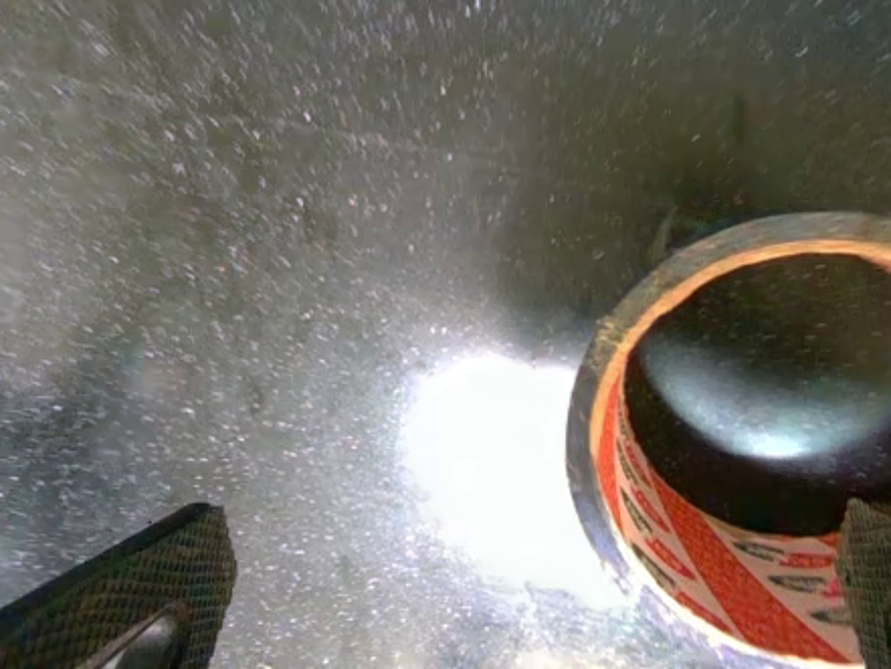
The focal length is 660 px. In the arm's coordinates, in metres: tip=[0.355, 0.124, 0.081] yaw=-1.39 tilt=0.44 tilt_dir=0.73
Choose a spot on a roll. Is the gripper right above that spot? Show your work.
Roll: at (702, 518)
Spot straight below the gripper: (572, 456)
Offset right in the image ≈ 0.025 m
Offset up in the image ≈ -0.026 m
Image right, in the arm's axes = (cos(yaw), sin(yaw)) = (cos(-1.39), sin(-1.39)) = (0.180, -0.984)
Image up, in the arm's axes = (-sin(yaw), cos(yaw)) = (0.984, 0.180)
Move = offset right × image right + offset up × image up = 0.025 × (0.180, -0.984) + (-0.026) × (0.984, 0.180) = (-0.021, -0.029) m
Target = tip + move = (0.355, 0.124) + (-0.021, -0.029) = (0.334, 0.095) m
Distance to move = √((-0.021)² + (-0.029)²) = 0.036 m
Lined up (within 0.02 m)? 0.036 ≥ 0.02, so no
